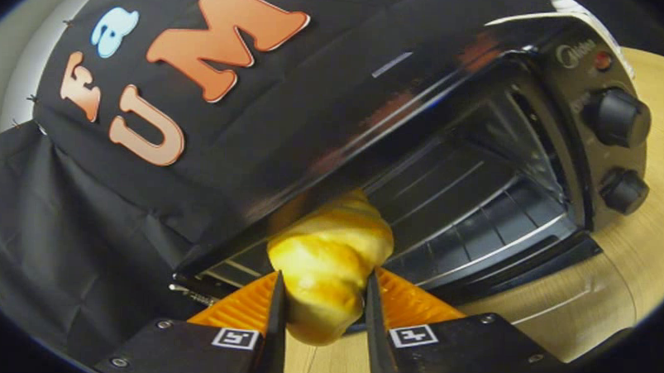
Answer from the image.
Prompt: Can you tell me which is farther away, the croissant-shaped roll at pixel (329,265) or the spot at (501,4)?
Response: The spot at (501,4)

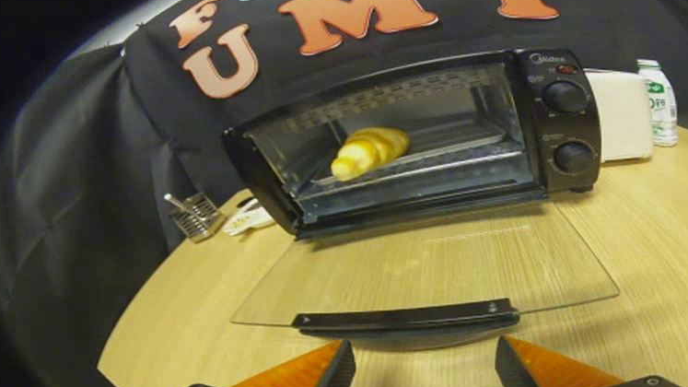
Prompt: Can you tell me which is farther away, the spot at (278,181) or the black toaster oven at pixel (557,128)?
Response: The spot at (278,181)

